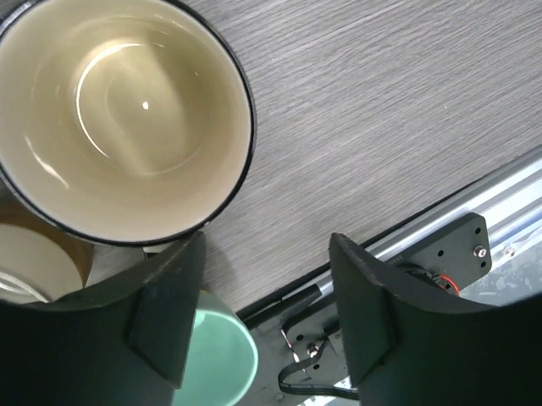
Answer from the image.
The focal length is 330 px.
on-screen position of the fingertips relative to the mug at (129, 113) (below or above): Below.
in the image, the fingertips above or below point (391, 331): Above.
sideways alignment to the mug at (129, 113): 75 mm to the left.
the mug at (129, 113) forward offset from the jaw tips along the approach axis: 69 mm.
